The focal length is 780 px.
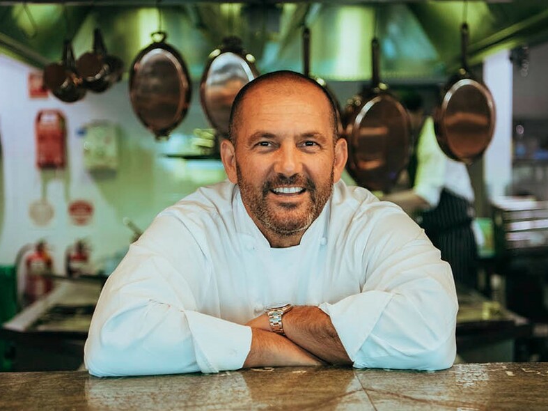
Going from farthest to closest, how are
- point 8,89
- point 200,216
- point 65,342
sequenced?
point 8,89 > point 65,342 > point 200,216

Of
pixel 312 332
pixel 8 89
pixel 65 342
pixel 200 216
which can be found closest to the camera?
pixel 312 332

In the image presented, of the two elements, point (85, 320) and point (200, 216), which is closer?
point (200, 216)

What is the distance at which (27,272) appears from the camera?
197 inches

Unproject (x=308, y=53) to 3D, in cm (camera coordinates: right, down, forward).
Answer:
(13, -56, 290)

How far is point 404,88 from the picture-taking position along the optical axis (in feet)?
18.2

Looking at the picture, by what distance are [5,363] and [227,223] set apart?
3049 mm

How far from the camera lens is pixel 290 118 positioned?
1.90 m

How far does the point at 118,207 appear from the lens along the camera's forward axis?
506cm

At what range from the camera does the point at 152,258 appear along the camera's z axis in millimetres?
1833

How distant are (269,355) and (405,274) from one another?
370 millimetres

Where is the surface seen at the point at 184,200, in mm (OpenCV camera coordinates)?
(-246, -14, 2154)

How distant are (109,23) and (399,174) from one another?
2303 mm

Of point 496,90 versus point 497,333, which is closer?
point 497,333

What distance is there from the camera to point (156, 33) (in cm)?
305

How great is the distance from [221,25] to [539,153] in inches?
120

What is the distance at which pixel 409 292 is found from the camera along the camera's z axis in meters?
1.73

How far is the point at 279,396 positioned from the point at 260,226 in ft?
2.42

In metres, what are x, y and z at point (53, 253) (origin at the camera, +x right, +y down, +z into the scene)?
(-1.42, 0.31, 5.02)

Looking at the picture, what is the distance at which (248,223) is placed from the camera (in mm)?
2042

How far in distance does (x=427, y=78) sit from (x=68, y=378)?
4205 millimetres

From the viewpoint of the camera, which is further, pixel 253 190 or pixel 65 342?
pixel 65 342

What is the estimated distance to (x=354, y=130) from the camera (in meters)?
3.02
